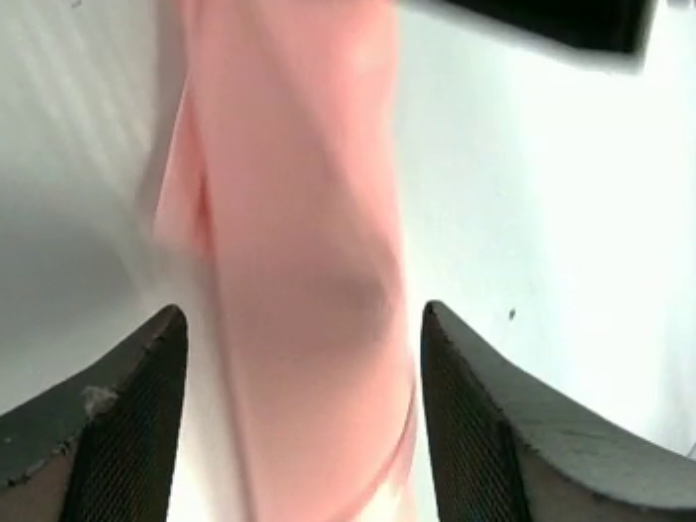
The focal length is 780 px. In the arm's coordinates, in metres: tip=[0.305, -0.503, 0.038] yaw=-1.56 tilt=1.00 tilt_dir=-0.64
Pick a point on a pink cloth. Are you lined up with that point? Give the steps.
Pink cloth: at (278, 189)
Spot straight below the gripper: (236, 297)
Offset right in the image: about 0.005 m
Offset up in the image: about 0.023 m
Image right, in the arm's axes = (cos(yaw), sin(yaw)) = (cos(-1.56), sin(-1.56)) = (0.011, -1.000)
Image up, in the arm's axes = (-sin(yaw), cos(yaw)) = (1.000, 0.011)
Move = offset right * image right + offset up * image up = 0.005 * (0.011, -1.000) + 0.023 * (1.000, 0.011) = (0.023, -0.005) m
Goal = tip + move = (0.305, -0.503) + (0.023, -0.005) = (0.328, -0.508) m
Distance to move = sqrt(0.023^2 + (-0.005)^2) = 0.024 m
Lined up (within 0.02 m)? 0.024 >= 0.02, so no
